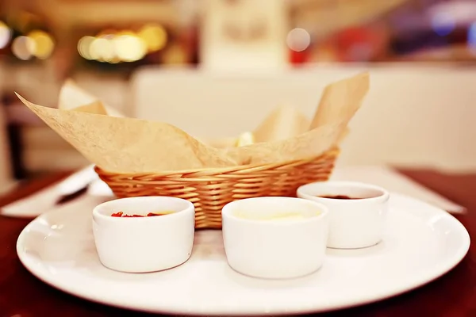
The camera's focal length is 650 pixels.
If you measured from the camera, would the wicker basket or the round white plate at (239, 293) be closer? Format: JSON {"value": "round white plate"}
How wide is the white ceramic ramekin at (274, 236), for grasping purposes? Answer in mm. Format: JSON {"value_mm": 68}
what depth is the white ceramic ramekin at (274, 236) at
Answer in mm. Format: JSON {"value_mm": 425}
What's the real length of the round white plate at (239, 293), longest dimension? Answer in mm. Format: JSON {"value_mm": 287}
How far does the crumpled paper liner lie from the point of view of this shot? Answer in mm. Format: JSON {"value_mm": 508}
